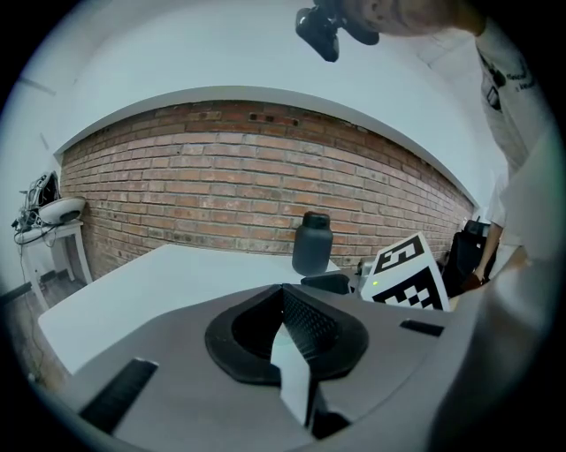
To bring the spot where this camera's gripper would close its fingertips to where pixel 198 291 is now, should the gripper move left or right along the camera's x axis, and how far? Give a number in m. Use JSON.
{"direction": "left", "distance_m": 0.224}

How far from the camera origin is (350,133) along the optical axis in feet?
1.814

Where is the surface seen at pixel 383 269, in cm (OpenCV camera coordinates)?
(9.4, 4.4, 10.2)

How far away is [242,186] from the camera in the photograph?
1.789ft

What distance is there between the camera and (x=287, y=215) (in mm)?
585

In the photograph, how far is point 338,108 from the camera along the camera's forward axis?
425mm

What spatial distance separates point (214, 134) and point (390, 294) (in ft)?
2.363

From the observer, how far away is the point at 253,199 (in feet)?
1.839

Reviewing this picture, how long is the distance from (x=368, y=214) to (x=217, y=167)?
76.6 centimetres

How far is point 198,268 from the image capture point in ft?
1.302

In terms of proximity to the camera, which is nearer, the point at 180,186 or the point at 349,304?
the point at 349,304

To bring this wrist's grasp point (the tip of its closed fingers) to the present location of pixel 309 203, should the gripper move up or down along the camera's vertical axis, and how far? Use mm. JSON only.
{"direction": "up", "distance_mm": 140}

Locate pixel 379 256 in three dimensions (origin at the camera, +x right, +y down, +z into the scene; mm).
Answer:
(111, 38, 128)

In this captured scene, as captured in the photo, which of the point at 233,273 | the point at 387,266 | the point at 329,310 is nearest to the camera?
the point at 329,310

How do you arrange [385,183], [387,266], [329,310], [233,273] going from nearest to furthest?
[329,310] → [387,266] → [233,273] → [385,183]

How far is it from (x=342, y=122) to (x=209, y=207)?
0.762 meters

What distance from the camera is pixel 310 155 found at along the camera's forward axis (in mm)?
556

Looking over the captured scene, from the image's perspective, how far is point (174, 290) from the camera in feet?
0.882

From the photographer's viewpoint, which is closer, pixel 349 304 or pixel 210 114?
pixel 349 304

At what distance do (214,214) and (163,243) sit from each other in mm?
324

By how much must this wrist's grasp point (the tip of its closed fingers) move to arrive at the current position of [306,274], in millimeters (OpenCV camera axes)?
(79, 128, 326)

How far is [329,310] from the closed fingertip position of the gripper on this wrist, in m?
0.050

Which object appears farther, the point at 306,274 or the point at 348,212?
the point at 348,212

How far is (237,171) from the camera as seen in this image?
0.535 m

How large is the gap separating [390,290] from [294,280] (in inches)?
14.27

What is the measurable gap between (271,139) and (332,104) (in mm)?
295

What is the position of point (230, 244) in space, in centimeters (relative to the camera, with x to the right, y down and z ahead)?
(-22.8, 9.7, 57.3)
